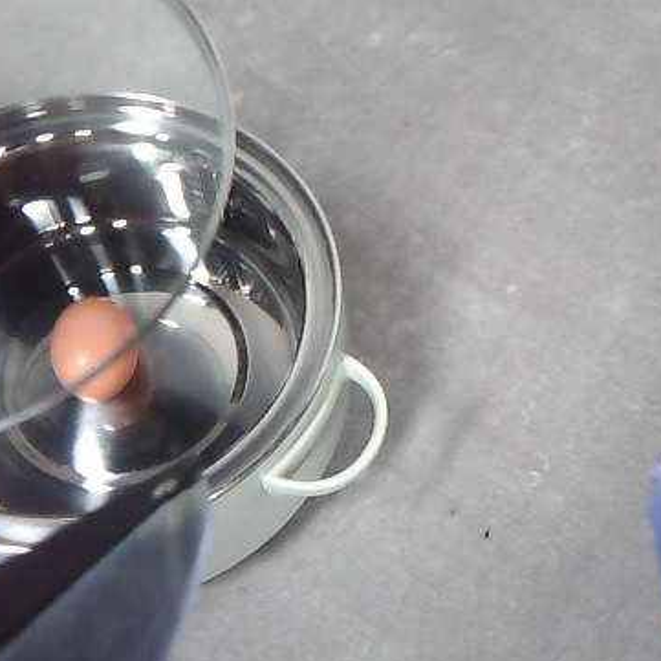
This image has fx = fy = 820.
Question: If this image loads line by line from the bottom up, which of the brown egg @ (96, 325) or the lid @ (10, 193) appears on screen first?
Answer: the brown egg

Question: To centre the brown egg @ (96, 325) in the photo, should the brown egg @ (96, 325) be slid right or left, as seen from the camera?
Answer: right

